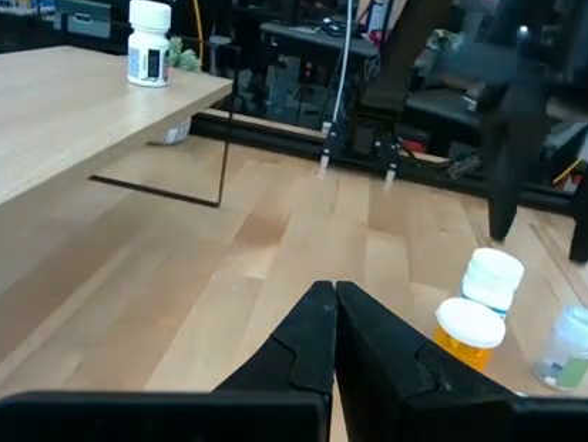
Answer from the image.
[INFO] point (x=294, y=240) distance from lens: 532 millimetres
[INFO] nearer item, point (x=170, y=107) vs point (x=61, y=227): point (x=170, y=107)
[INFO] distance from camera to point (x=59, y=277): 403 millimetres
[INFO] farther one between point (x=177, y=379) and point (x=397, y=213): point (x=397, y=213)
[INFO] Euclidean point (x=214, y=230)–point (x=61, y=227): 157 millimetres
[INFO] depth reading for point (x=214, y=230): 521 millimetres
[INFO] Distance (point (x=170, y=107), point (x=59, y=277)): 181 millimetres
